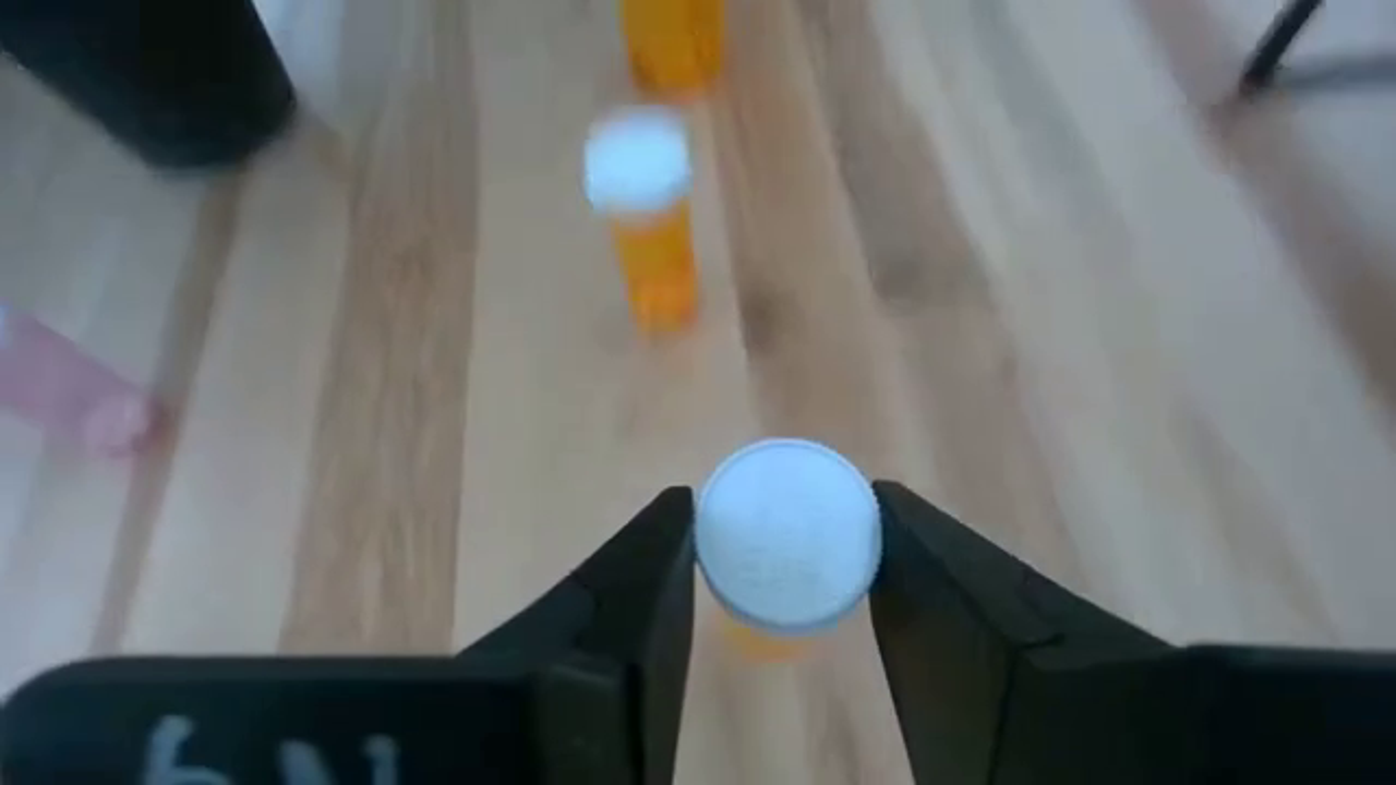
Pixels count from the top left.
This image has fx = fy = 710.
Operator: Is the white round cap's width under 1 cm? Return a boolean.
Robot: False
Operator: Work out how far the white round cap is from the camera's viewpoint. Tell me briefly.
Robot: It's roughly 9.4 cm from the lens.
